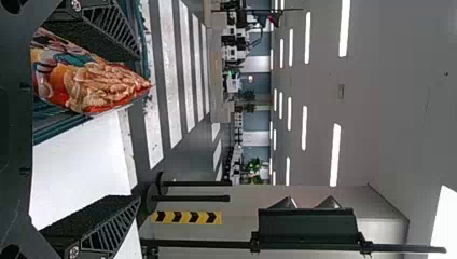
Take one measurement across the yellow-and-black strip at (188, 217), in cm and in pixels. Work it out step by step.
Actual size ~ 77.5 cm
Opposite edges: (151, 217), (221, 218)
Apparent size = sqrt((221 - 151)**2 + (218 - 217)**2) = 70 px
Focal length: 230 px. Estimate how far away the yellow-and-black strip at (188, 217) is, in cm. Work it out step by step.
Distance from the camera = focal length * actual size / apparent size = 230 * 77.5 / 70 = 254.6 cm
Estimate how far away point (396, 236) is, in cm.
237.9
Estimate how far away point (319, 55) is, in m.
5.149
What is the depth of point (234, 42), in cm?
890.5
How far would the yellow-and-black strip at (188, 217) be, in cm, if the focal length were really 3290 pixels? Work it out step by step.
Distance from the camera = focal length * actual size / apparent size = 3290 * 77.5 / 70 = 3642.5 cm
